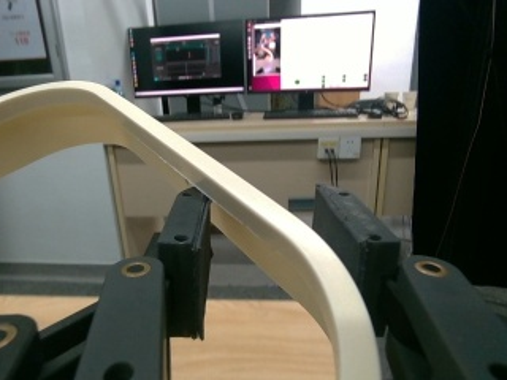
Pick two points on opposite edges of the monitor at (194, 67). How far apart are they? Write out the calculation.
Physical size ≈ 58.2 cm
Endpoints: (132, 71), (243, 64)
Apparent size = √((243 − 132)² + (71 − 64)²) = 111 px
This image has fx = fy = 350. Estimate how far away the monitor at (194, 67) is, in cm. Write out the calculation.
Distance from the camera = focal length × physical size / apparent size = 350 × 58.2 / 111 = 183.5 cm
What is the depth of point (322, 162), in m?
1.432
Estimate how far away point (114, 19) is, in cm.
163.5
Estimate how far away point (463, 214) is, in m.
1.088
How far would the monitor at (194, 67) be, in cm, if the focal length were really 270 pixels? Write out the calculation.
Distance from the camera = focal length × physical size / apparent size = 270 × 58.2 / 111 = 141.6 cm
